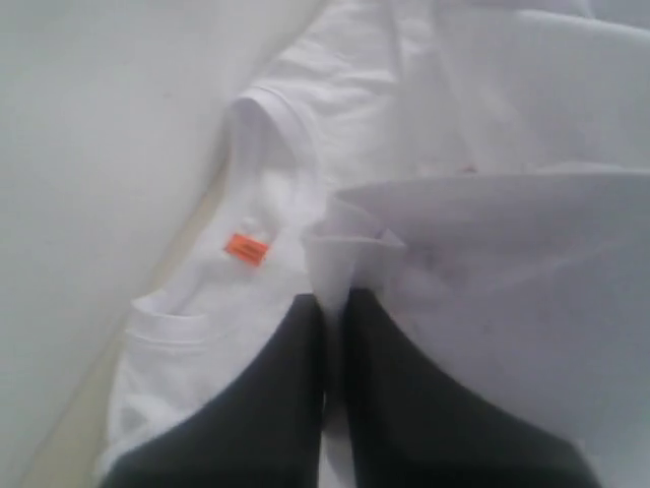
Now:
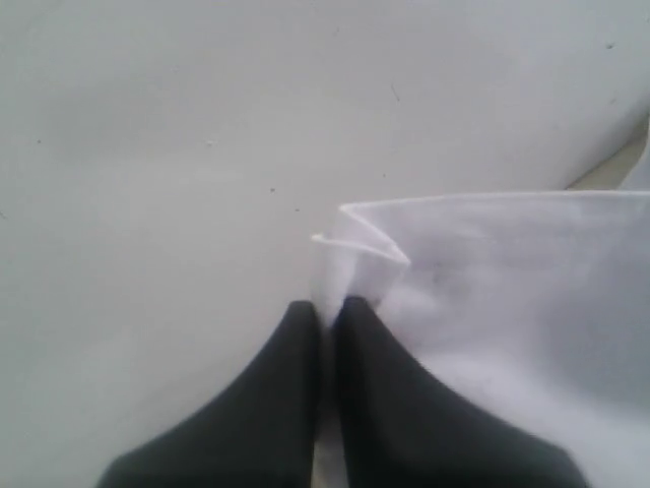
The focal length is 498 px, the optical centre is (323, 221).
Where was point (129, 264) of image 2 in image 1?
out of view
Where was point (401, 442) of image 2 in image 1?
on the gripper
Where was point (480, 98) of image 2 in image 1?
[74, 150]
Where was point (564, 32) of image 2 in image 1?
[111, 91]
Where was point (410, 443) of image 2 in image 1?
on the gripper
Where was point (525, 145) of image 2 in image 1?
[139, 166]
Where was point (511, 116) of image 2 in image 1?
[109, 153]
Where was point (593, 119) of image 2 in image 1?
[185, 132]
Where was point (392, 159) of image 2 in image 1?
[27, 210]
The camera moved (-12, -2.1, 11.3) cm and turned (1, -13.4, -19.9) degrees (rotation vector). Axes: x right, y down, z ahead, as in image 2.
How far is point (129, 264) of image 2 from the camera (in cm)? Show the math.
In image 1: out of view, so can't triangulate
Depth by eye ~ 20.1 cm
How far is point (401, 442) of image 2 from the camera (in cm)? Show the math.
In image 1: it moves with the camera, so can't triangulate
Depth by eye ~ 5.6 cm
